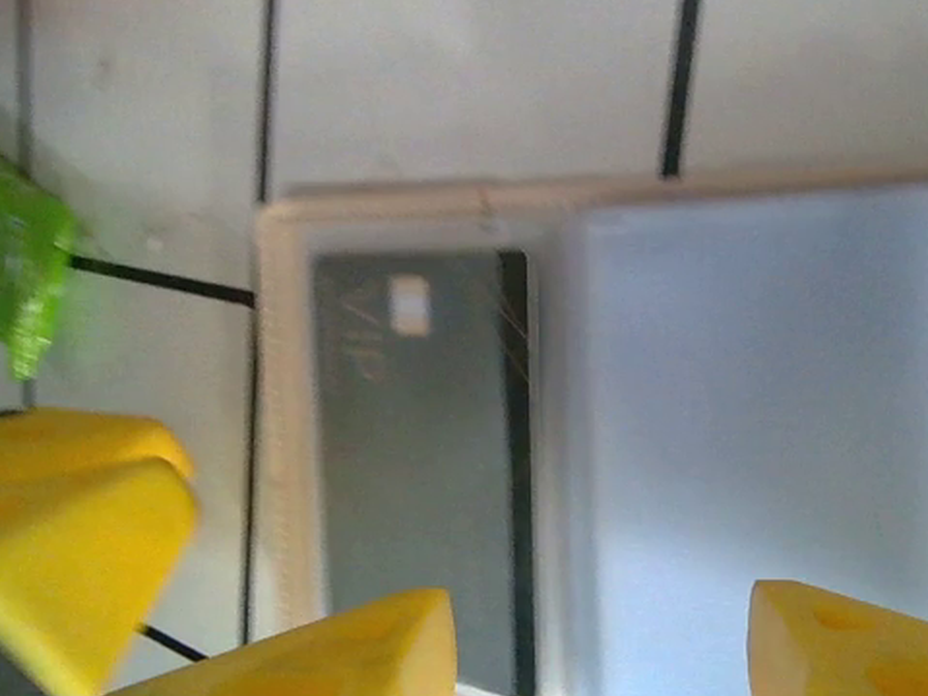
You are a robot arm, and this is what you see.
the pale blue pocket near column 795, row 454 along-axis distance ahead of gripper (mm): 29
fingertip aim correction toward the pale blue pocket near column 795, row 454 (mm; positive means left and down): -31, -5
